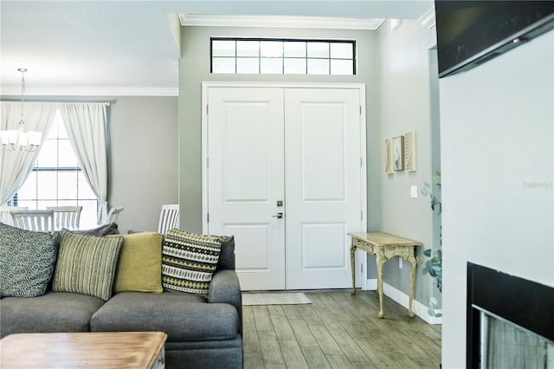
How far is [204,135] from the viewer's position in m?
4.94

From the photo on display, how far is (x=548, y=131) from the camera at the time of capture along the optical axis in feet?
4.57

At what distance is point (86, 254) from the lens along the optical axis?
3.07 meters

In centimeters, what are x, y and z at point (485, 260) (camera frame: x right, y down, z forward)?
(81, 29, 178)

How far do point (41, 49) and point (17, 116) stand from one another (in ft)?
7.77

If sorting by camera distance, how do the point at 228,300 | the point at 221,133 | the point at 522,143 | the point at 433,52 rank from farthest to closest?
the point at 221,133 → the point at 433,52 → the point at 228,300 → the point at 522,143

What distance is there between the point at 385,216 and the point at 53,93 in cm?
502

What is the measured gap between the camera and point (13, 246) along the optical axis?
119 inches

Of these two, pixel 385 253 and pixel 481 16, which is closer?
pixel 481 16

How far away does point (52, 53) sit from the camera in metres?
4.83

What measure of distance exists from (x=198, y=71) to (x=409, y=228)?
272cm

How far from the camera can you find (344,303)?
4.51 metres

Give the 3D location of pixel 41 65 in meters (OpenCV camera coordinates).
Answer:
(-2.74, -1.39, 5.37)

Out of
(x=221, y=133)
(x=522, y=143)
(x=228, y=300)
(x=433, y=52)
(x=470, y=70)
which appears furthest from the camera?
(x=221, y=133)

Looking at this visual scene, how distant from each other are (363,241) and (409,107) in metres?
1.33

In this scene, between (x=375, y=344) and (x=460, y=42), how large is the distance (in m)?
2.28

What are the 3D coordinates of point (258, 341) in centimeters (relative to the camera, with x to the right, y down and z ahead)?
(-14, 116, 340)

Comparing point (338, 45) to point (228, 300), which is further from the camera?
point (338, 45)

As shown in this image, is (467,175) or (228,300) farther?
(228,300)

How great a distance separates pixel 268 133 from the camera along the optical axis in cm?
503

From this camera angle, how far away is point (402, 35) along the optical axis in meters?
4.41

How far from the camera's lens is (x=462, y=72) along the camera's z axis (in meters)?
1.97

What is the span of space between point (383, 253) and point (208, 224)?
6.26 ft
